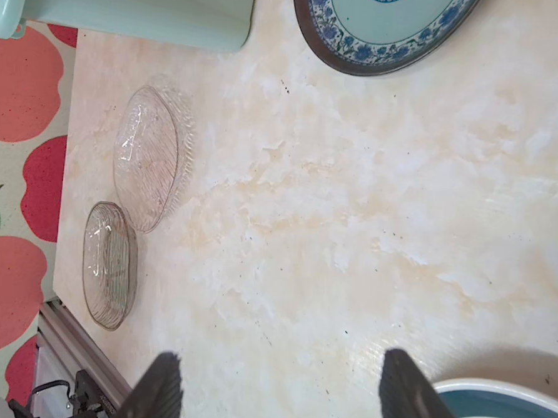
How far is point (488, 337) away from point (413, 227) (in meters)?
0.066

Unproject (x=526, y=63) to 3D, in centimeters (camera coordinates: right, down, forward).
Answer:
(12.9, -7.2, 20.9)

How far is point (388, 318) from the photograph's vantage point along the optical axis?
281mm

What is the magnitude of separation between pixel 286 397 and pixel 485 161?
22.6 cm

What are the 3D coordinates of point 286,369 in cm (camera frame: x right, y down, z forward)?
(0.6, 11.3, 35.1)

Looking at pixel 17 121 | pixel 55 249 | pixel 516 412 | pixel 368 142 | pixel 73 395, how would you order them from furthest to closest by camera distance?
pixel 55 249, pixel 17 121, pixel 73 395, pixel 368 142, pixel 516 412

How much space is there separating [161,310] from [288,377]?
19.8cm

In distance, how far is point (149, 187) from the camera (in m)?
0.498

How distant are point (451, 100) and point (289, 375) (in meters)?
0.228

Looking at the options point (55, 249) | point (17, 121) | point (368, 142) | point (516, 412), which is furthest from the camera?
point (55, 249)

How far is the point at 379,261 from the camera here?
0.925ft

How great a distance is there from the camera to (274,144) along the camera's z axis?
0.346m

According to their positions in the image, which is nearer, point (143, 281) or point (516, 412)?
point (516, 412)

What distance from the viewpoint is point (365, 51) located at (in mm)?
269

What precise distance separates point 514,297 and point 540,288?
14mm

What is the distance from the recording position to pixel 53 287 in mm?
746

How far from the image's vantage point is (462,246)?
0.797ft

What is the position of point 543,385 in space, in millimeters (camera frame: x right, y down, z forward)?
(130, 79, 223)

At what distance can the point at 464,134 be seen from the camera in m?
0.235

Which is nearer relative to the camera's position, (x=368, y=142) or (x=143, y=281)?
(x=368, y=142)

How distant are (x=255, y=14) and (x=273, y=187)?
0.146 m

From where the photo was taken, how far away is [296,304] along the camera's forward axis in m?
0.338

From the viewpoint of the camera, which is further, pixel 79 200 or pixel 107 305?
pixel 79 200
